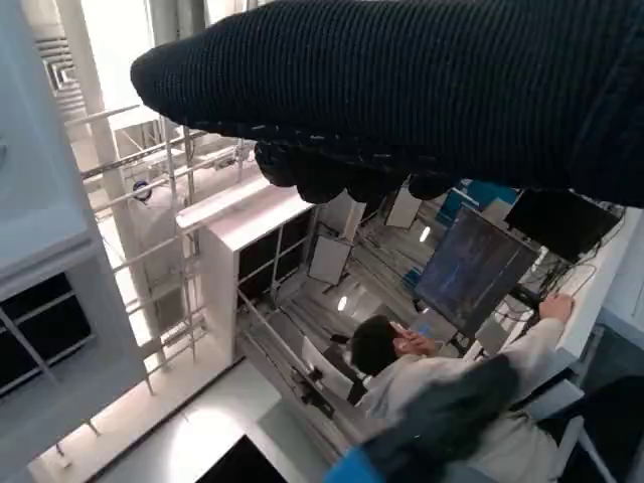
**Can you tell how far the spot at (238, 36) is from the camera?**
2.9 inches

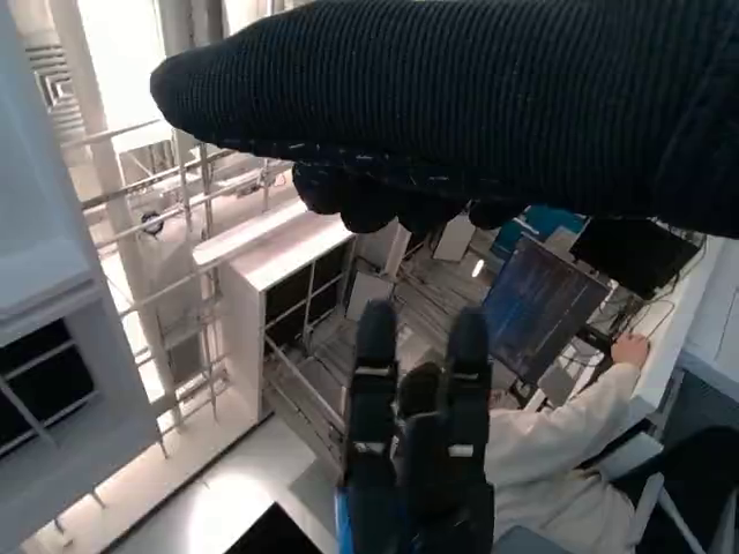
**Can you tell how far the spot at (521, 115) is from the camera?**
2.4 inches

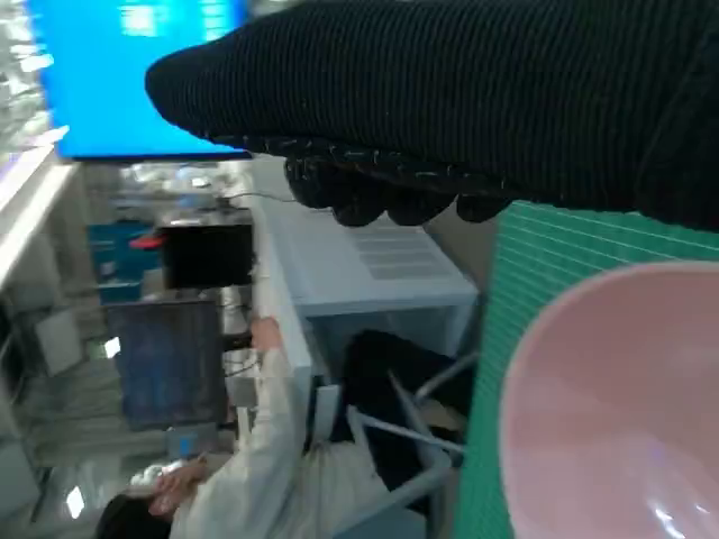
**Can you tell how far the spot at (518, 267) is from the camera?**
16.9 inches

